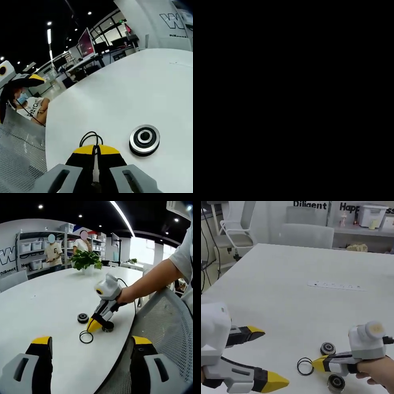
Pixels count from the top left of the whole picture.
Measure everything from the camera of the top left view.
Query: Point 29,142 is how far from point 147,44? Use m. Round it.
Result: It comes to 2.39 meters.
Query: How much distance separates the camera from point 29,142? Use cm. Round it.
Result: 15 centimeters from the camera.
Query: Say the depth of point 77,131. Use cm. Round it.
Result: 18 centimeters or so.
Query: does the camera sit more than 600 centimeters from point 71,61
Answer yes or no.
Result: no
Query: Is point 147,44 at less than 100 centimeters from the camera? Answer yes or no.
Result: no
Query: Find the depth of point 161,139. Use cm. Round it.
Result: About 8 centimeters.
